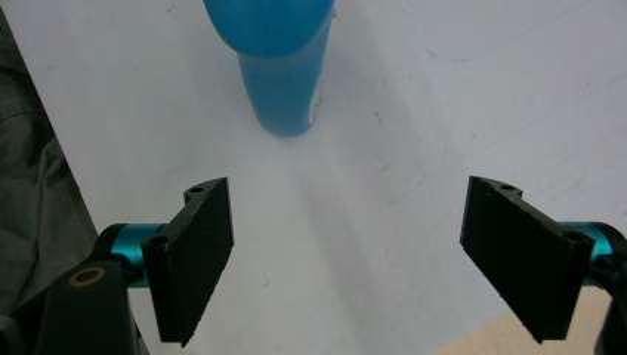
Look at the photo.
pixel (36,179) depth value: 28 centimetres
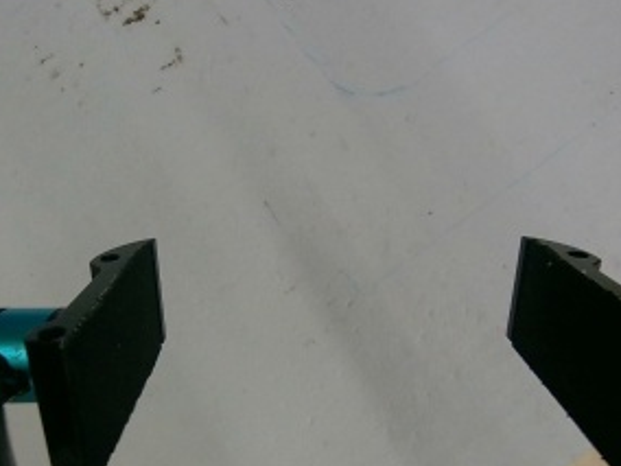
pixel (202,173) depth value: 24 centimetres
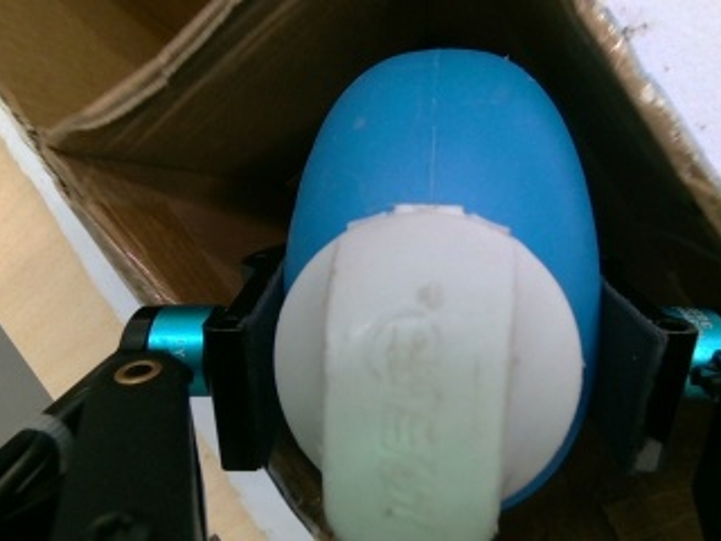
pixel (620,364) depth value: 8 centimetres
